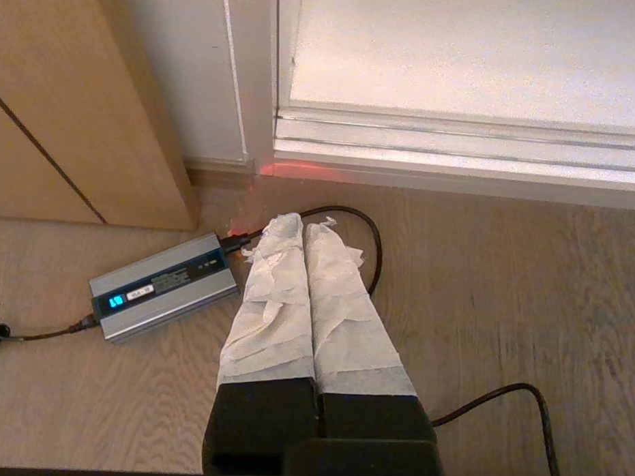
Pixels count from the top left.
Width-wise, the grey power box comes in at 108 millimetres.
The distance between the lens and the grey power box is 704 millimetres.
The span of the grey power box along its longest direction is 221 millimetres.
